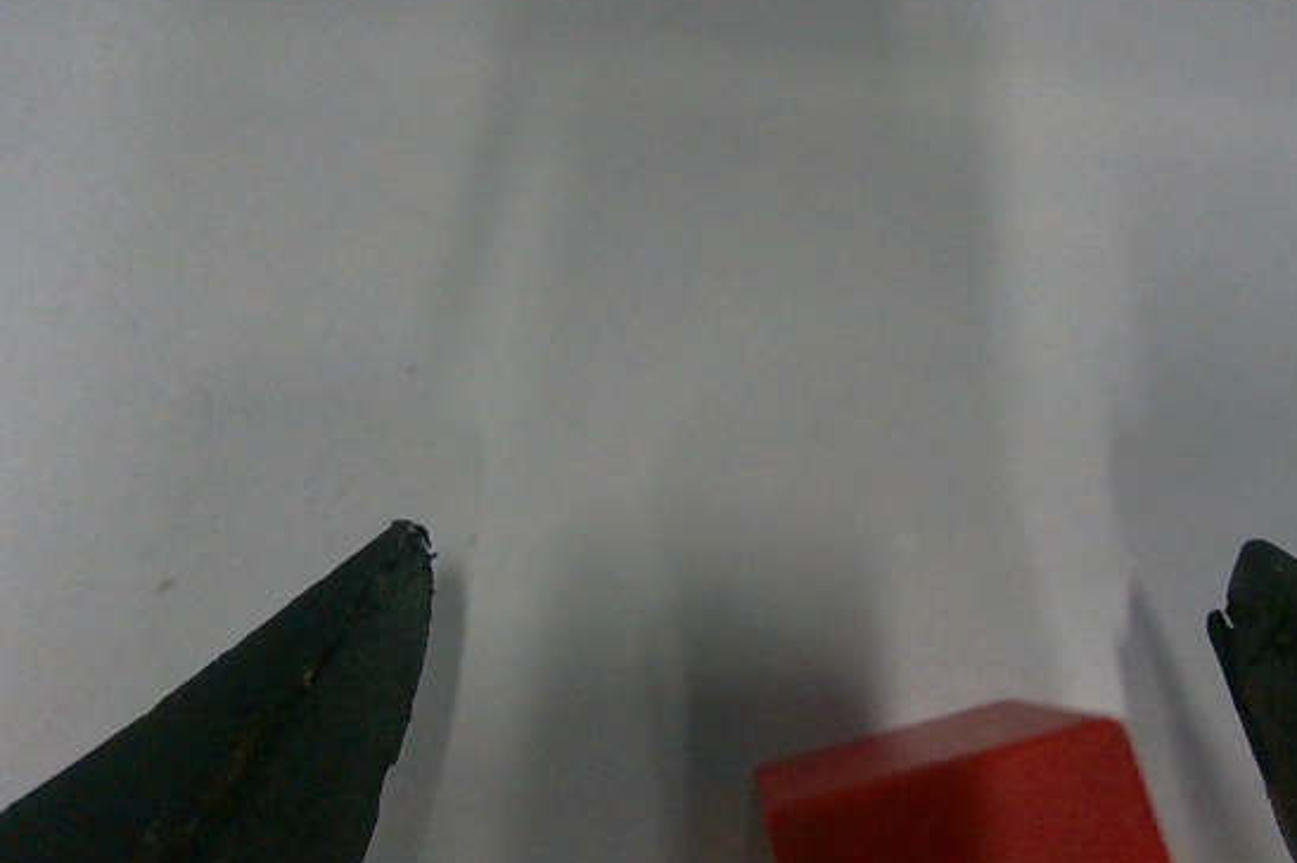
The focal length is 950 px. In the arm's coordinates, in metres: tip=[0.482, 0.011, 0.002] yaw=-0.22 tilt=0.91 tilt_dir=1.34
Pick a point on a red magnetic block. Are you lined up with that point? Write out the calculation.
Red magnetic block: pixel (970, 804)
Spot straight below the gripper: (806, 586)
Error right in the picture: about 0.012 m
Error up in the picture: about -0.023 m
Picture right, in the arm's axes = (cos(yaw), sin(yaw)) = (cos(-0.22), sin(-0.22)) = (0.976, -0.218)
Picture up, in the arm's axes = (-sin(yaw), cos(yaw)) = (0.218, 0.976)
Move = error right * picture right + error up * picture up = 0.012 * (0.976, -0.218) + (-0.023) * (0.218, 0.976) = (0.007, -0.025) m
New position = tip + move = (0.482, 0.011) + (0.007, -0.025) = (0.489, -0.014) m
Length of the move = sqrt(0.007^2 + (-0.025)^2) = 0.026 m
Lined up (within 0.02 m)? 0.026 >= 0.02, so no
